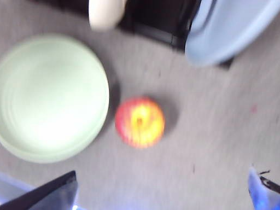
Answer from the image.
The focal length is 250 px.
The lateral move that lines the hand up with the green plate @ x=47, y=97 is 19.3 cm left.
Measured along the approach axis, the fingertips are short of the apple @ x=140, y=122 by 20.2 cm.
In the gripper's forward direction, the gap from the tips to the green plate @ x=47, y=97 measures 28.6 cm.
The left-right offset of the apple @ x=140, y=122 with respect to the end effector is 3.4 cm left.
